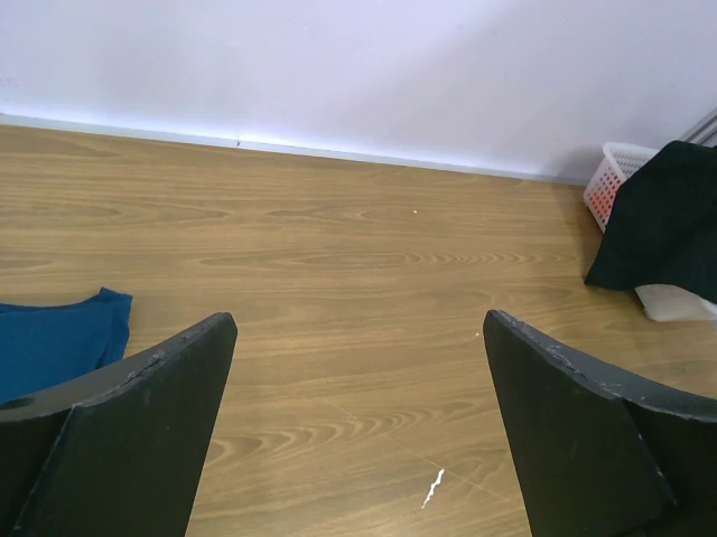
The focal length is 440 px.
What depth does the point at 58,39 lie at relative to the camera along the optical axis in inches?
18.76

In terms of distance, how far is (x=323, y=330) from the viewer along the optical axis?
51.1 cm

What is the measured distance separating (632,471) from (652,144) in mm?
973

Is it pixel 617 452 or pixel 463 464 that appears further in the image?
pixel 463 464

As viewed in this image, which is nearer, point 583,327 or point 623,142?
point 583,327

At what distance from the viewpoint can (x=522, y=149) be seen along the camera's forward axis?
2.553ft

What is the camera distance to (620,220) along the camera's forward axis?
69.7cm

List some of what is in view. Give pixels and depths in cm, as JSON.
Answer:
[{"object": "blue cloth", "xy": [56, 341], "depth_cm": 39.6}, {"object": "basket lattice", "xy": [611, 185], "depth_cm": 74.7}]

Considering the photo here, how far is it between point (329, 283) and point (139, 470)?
0.461 m

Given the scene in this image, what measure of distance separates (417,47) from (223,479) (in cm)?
54.6

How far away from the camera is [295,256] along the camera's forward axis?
0.554 m

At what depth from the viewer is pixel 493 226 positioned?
2.322ft

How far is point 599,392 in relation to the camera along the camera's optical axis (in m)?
0.080

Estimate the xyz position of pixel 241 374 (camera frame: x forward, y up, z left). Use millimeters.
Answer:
(454, -114, 122)

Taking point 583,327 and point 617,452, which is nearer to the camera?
point 617,452

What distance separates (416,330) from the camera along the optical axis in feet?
1.809

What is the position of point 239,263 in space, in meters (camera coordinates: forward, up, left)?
(0.523, 0.001, 0.143)

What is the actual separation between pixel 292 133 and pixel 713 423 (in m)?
0.647
